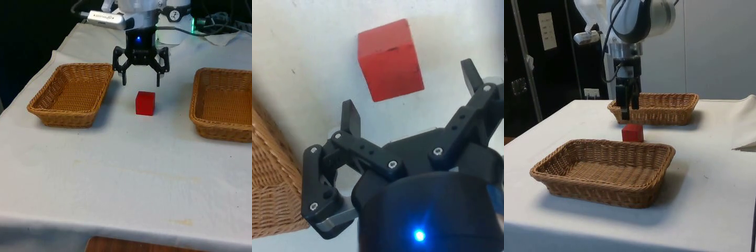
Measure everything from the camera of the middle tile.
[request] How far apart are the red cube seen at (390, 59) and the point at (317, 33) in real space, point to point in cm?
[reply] 8.5cm
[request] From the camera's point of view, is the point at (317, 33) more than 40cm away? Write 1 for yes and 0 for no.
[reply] 0
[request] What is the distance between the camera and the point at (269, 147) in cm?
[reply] 31.2cm
